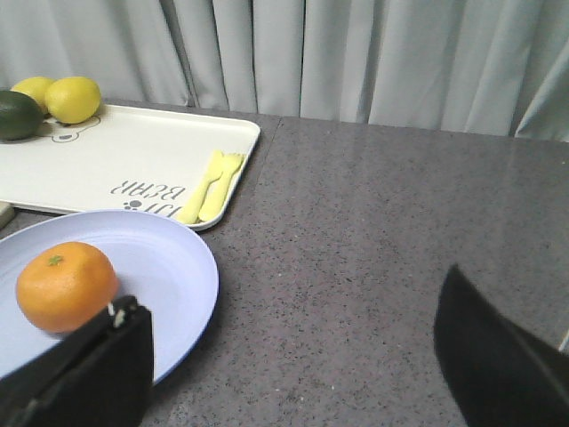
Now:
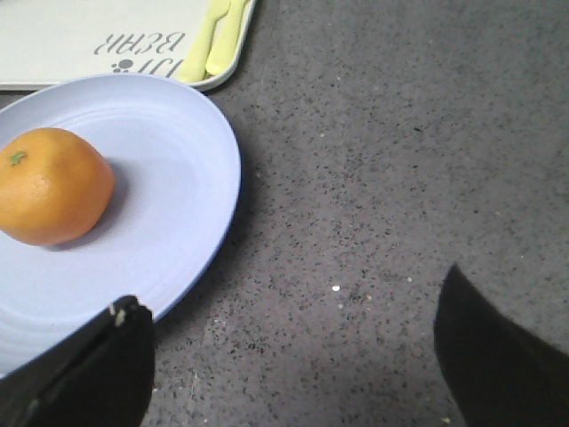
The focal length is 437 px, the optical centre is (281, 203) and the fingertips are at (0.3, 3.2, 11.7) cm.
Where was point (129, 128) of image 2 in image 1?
[132, 251]
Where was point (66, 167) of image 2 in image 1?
[90, 271]
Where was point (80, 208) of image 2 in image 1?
[92, 304]
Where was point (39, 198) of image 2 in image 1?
[66, 292]
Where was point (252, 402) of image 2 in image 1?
out of view
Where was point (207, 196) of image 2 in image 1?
[187, 308]
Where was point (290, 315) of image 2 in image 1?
[239, 407]
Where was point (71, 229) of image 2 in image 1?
[81, 319]
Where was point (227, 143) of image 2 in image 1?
[208, 270]
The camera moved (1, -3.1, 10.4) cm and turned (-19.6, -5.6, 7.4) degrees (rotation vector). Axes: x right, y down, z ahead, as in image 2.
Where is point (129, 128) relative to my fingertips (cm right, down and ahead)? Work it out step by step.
Match in image 1: (132, 251)
Lens distortion: small
Without the rotation = (132, 251) rotated by (19.6, 5.6, -7.4) degrees = (174, 117)
Shift in x = 174 - 129 = 45 px
Pixels from centre = 174 - 281 = -107 px
Depth = (focal length * move right - pixels from centre * move ahead) / shift = (437 * 1 - (-107) * 10.4) / 45 = (437 - (-1112.8)) / 45 = 1549.8 / 45 = 34.4 cm
Right of the camera = (x - centre x) * depth / focal length = (129 - 281) * 34.4 / 437 = -12.0 cm
Down from the camera = (y - centre y) * depth / focal length = (128 - 203) * 34.4 / 437 = -5.9 cm
From the fingertips = (right, down, depth) - fingertips = (-12.0, -5.9, 34.4) - (0.3, 3.2, 11.7) = (-12.3, -9.1, 22.7) cm
If I closed now, would that point be between the fingertips? no
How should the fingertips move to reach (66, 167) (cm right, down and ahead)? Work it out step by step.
Match in image 1: (90, 271)
Lens distortion: small
Without the rotation = (90, 271) rotated by (19.6, 5.6, -7.4) degrees = (140, 141)
Shift in x = 140 - 66 = 74 px
Pixels from centre = 140 - 281 = -141 px
Depth = (focal length * move right - pixels from centre * move ahead) / shift = (437 * 1 - (-141) * 10.4) / 74 = (437 - (-1466.4)) / 74 = 1903.4 / 74 = 25.7 cm
Right of the camera = (x - centre x) * depth / focal length = (66 - 281) * 25.7 / 437 = -12.6 cm
Down from the camera = (y - centre y) * depth / focal length = (167 - 203) * 25.7 / 437 = -2.1 cm
From the fingertips = (right, down, depth) - fingertips = (-12.6, -2.1, 25.7) - (0.3, 3.2, 11.7) = (-12.9, -5.3, 14.0) cm
If I closed now, would that point be between the fingertips? no
